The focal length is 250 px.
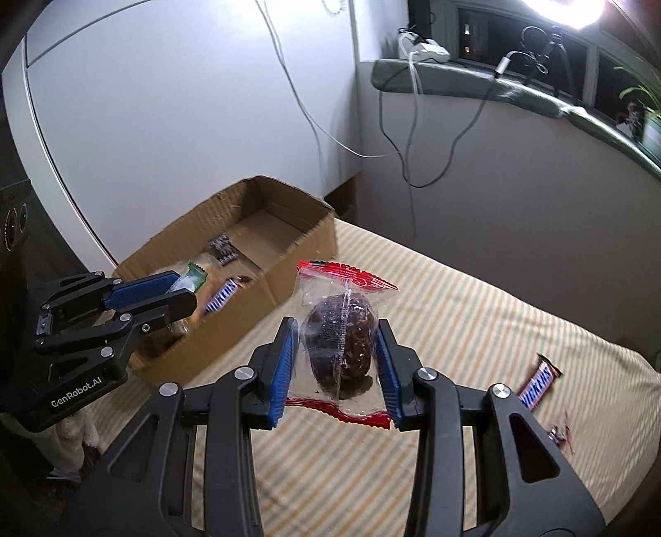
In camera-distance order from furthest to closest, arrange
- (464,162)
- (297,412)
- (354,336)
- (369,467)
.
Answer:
(464,162)
(297,412)
(369,467)
(354,336)

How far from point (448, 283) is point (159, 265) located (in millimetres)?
362

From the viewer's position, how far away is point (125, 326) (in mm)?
95

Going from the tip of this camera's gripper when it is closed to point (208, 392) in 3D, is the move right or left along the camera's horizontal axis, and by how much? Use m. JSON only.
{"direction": "left", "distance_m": 0.043}

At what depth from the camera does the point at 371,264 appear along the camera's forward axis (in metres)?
0.288

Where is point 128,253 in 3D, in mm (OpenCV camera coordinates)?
(-310, -11, 297)

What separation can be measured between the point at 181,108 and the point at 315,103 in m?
0.286

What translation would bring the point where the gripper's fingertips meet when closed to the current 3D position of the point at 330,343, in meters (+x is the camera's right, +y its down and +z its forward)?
(-0.002, -0.004, -0.032)

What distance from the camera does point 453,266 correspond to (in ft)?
2.191

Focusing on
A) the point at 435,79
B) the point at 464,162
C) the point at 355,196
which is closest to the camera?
the point at 435,79

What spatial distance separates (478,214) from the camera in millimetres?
528

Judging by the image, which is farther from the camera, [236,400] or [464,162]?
[464,162]

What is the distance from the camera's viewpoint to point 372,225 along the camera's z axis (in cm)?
79.9

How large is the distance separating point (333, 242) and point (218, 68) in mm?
322

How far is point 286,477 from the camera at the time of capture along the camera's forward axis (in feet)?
0.477

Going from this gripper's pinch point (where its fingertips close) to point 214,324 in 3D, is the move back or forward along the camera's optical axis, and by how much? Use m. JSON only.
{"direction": "forward", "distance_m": 0.064}

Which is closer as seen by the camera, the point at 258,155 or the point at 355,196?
the point at 258,155

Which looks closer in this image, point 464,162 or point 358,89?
point 464,162

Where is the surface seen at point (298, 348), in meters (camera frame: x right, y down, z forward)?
(-0.014, 0.037, 0.103)

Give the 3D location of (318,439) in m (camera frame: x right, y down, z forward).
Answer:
(-0.011, 0.144, 0.170)

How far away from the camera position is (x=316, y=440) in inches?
6.67

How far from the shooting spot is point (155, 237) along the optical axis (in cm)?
27.4

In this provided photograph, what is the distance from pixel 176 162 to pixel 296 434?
14.90 inches

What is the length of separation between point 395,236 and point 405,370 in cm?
70.4

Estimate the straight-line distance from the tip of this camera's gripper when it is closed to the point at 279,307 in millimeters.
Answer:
145

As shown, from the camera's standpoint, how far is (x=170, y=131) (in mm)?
274

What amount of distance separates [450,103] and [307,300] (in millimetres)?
515
